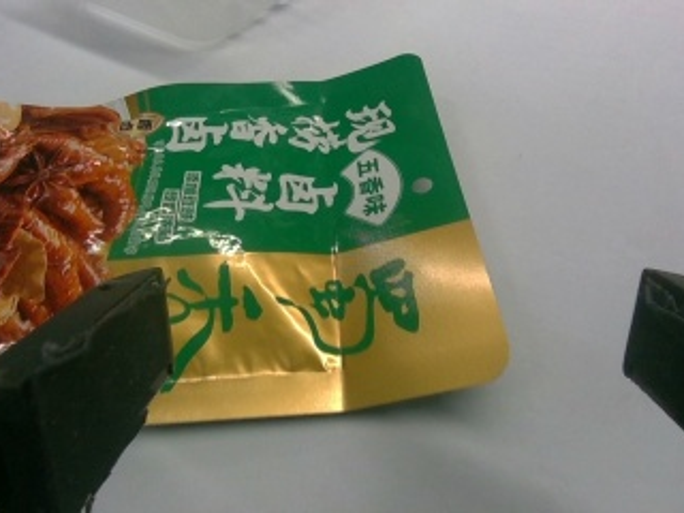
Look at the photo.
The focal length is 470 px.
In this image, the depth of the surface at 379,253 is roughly 16.9 cm.
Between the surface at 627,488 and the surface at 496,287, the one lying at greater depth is the surface at 496,287.
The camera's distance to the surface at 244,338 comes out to 15.7 cm.
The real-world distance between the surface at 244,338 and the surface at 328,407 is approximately 3.6 cm.
